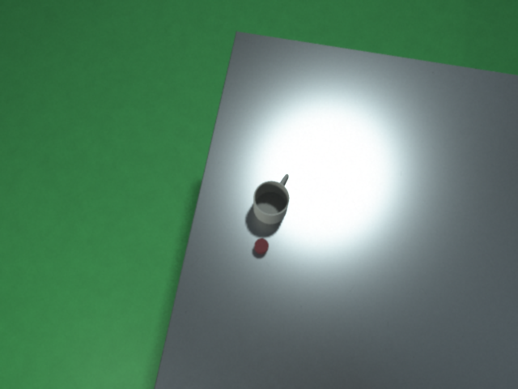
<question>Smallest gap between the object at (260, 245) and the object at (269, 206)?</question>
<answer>4 cm</answer>
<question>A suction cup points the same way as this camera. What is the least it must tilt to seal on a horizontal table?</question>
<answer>18 degrees</answer>
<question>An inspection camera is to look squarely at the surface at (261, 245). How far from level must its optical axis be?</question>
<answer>89 degrees</answer>
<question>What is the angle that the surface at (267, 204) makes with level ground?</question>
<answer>0 degrees</answer>
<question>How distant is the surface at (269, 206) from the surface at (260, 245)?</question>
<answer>10 cm</answer>
